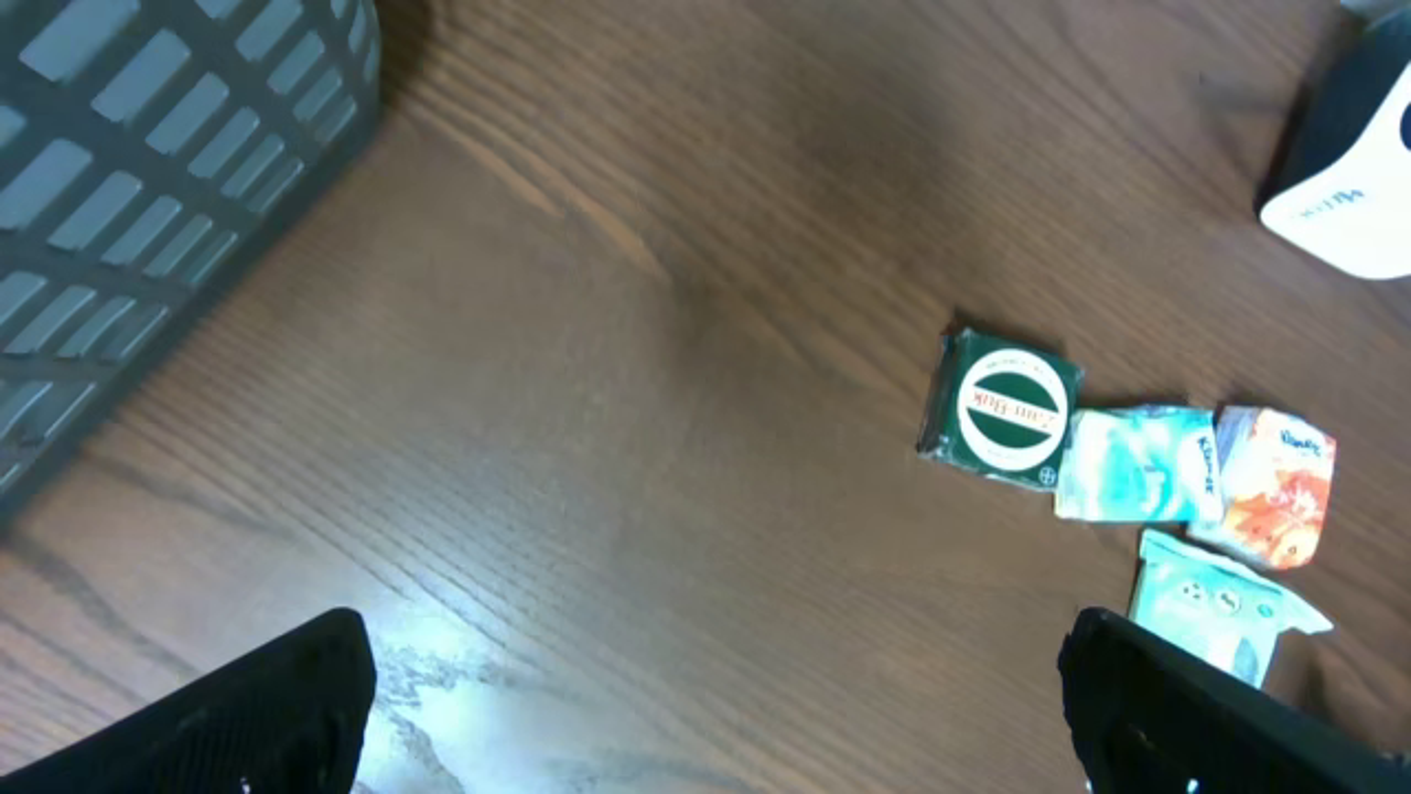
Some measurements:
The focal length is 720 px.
> Could you tell me the width of the teal packet at [1138, 475]? Tell me briefly.
Looks like 0.053 metres.
> What's the grasp width for the green box? Tell me briefly.
Close to 0.065 metres.
> Okay, and how long is the teal packet at [1138, 475]? Tell me briefly.
Estimated 0.075 metres.
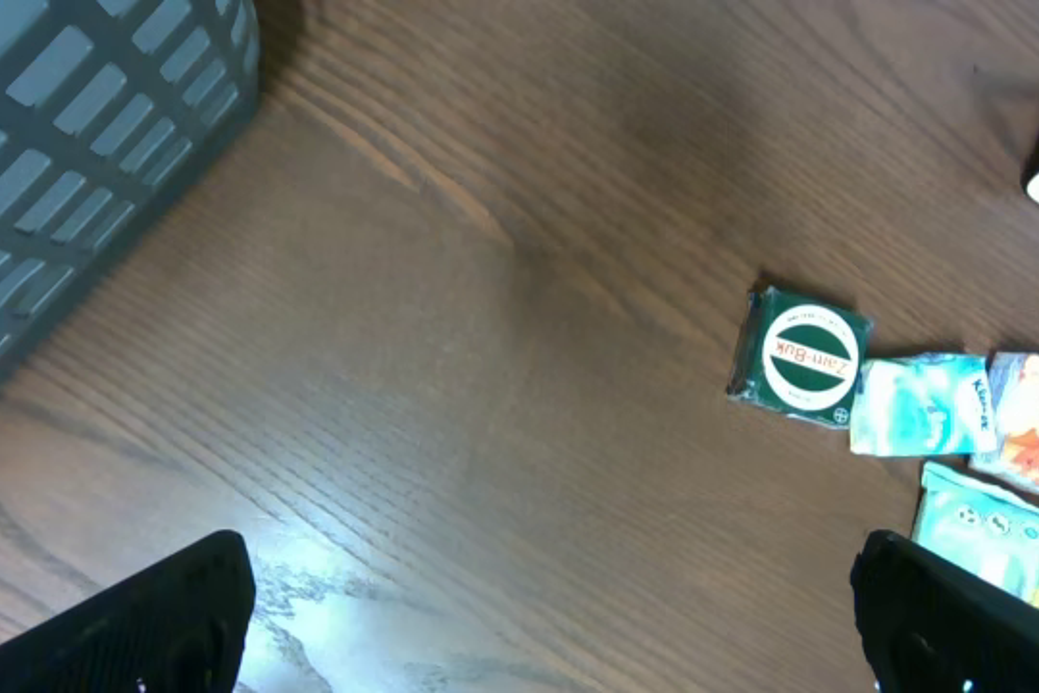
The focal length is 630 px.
> Could you tell me the width of the green packet at [801, 347]? Tell me briefly.
Looks like 0.064 metres.
